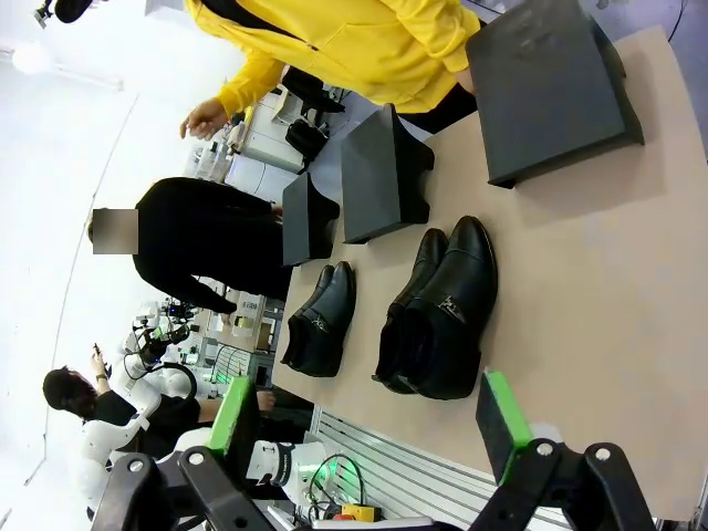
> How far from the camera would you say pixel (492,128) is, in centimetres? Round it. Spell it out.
Fifty-one centimetres
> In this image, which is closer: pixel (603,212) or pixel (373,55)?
Pixel (603,212)
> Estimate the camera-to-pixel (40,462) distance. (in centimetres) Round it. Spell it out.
Three hundred seventy-nine centimetres
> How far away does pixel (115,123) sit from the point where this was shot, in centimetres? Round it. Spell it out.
Four hundred seventy-nine centimetres
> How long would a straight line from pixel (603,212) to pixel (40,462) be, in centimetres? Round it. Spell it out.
Six hundred thirty centimetres
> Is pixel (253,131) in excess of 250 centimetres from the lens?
Yes
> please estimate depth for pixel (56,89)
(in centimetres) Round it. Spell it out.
Four hundred nineteen centimetres
